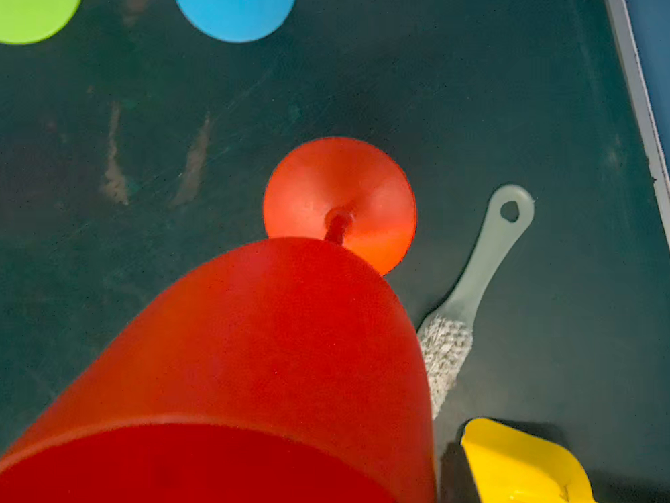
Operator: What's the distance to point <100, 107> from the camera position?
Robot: 30.1 cm
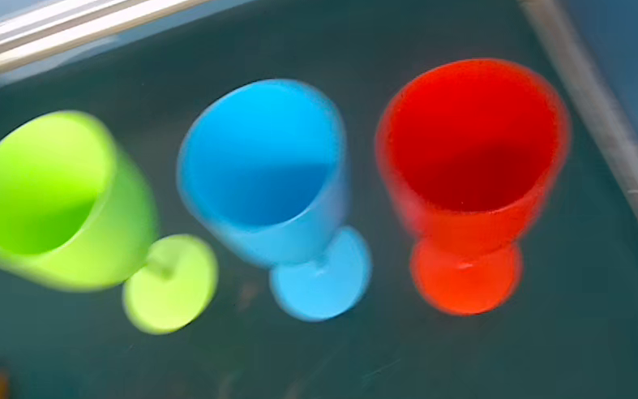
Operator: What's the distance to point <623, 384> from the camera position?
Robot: 35.1 cm
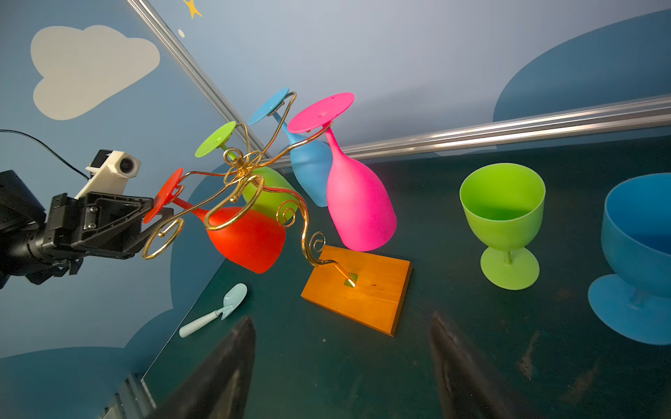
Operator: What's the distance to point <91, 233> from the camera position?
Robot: 29.2 cm
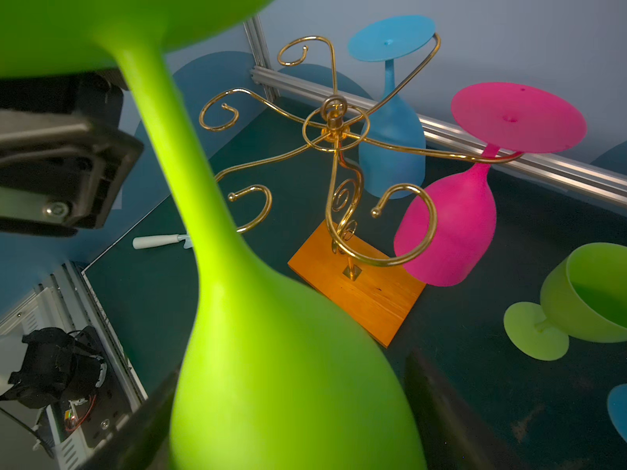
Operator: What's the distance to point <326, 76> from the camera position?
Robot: 67.1 cm
